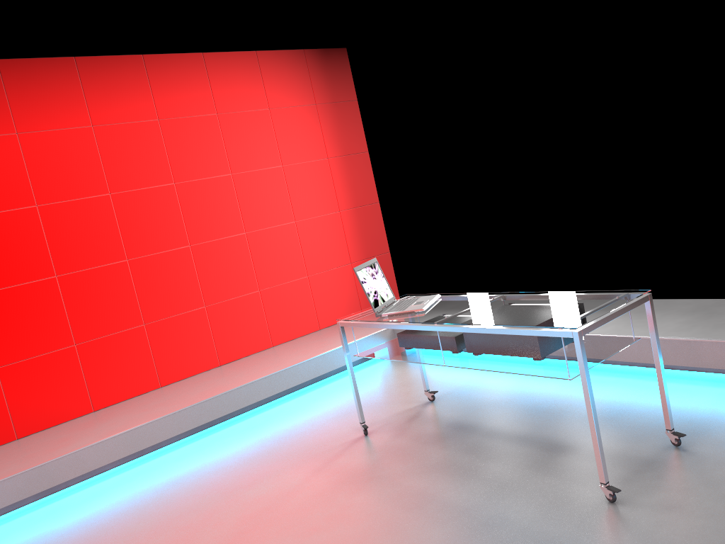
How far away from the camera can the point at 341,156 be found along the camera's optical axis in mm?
5903

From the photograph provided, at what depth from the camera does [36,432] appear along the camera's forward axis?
168 inches

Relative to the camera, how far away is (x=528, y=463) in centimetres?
283

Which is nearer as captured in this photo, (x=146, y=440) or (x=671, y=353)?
(x=671, y=353)

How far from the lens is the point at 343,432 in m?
3.72

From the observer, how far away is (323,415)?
4.11 meters

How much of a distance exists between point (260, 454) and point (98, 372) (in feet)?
5.23

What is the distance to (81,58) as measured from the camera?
14.9 feet

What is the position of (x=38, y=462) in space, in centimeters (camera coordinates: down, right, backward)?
(109, -186, -360)

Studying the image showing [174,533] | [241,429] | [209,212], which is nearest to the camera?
[174,533]

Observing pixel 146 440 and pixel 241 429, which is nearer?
pixel 146 440

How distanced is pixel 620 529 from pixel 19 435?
12.4ft

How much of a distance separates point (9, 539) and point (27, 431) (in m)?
1.12

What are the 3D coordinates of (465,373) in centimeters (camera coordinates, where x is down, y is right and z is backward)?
(70, 71, -432)

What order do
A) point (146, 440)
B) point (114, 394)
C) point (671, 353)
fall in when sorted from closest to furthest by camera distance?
1. point (671, 353)
2. point (146, 440)
3. point (114, 394)

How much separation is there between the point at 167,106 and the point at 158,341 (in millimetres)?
1826

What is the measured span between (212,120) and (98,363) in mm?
2104

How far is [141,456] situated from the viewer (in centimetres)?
408

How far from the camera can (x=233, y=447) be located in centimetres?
388

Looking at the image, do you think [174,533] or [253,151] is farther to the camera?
[253,151]

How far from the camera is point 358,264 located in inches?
235

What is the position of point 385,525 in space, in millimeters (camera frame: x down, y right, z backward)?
(1038, 94, -2568)

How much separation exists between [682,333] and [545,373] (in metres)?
1.29
